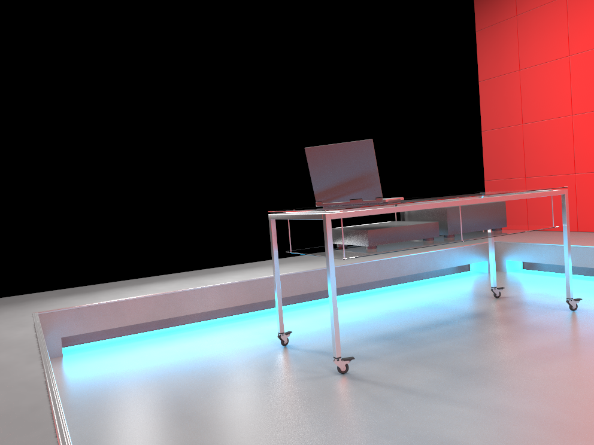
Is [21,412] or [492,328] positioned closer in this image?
[21,412]

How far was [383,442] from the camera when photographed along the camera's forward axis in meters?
1.59

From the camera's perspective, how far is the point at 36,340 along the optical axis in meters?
2.18

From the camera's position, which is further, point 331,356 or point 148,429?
point 331,356

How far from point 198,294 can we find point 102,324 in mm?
560

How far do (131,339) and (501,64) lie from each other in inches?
165

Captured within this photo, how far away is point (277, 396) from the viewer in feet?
6.66

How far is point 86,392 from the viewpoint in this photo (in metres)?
2.24

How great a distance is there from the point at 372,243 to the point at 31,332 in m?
1.57

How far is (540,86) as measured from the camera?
4.76 m

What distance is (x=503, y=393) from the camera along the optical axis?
6.20ft

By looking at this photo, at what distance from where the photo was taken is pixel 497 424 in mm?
1650

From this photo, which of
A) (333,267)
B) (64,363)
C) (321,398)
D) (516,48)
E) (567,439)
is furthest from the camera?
(516,48)

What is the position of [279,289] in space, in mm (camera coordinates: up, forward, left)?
(-337, 2655, 88)

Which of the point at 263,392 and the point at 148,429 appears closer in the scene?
the point at 148,429

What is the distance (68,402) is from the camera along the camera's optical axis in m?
2.13

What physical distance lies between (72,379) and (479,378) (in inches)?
69.9

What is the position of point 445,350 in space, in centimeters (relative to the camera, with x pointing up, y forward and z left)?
(-58, 243, -68)

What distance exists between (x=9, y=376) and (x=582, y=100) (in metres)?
4.54

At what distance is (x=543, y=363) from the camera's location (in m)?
2.16

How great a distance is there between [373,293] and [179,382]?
6.24 feet

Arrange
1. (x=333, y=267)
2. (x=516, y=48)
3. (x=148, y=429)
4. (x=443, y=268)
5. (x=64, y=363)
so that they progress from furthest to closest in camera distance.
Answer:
(x=516, y=48) → (x=443, y=268) → (x=64, y=363) → (x=333, y=267) → (x=148, y=429)

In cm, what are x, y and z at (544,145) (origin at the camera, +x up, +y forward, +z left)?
(70, 478, -223)
